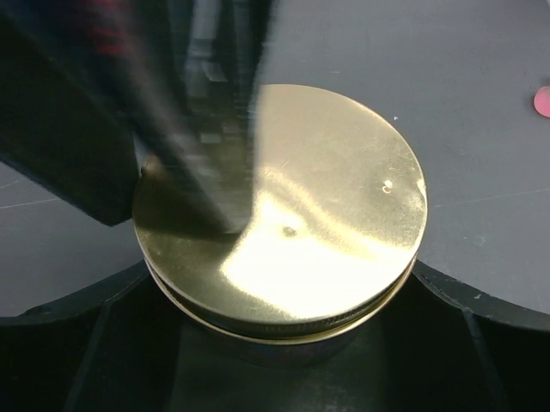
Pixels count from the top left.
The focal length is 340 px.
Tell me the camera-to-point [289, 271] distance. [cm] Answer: 8.1 cm
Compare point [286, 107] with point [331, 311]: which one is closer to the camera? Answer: Point [331, 311]
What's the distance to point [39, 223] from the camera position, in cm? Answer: 16.4 cm
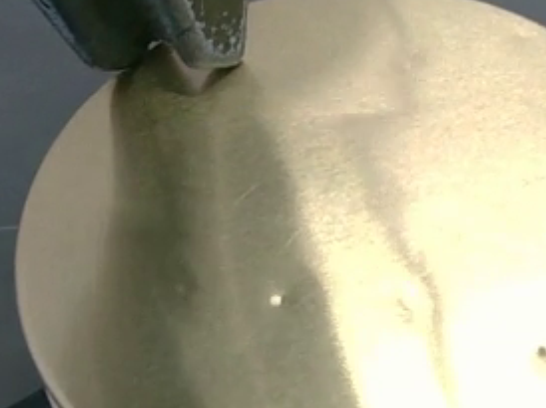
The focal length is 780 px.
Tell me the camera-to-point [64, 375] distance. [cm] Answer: 8.6 cm
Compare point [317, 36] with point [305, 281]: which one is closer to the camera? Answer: Point [305, 281]
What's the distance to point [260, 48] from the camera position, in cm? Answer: 11.1 cm
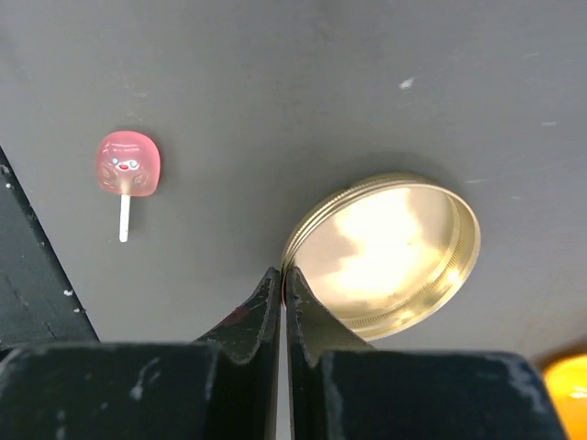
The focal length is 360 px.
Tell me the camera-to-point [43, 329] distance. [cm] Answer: 15.5 cm
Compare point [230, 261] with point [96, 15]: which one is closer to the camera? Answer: Point [96, 15]
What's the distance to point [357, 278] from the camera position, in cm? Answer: 17.2 cm
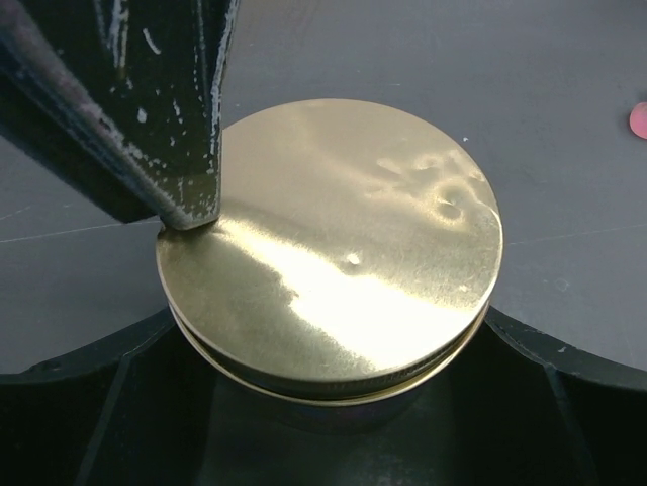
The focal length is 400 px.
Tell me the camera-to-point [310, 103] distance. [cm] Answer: 11.5 cm
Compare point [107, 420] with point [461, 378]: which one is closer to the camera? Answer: Point [107, 420]
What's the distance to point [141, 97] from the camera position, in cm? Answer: 6.6 cm
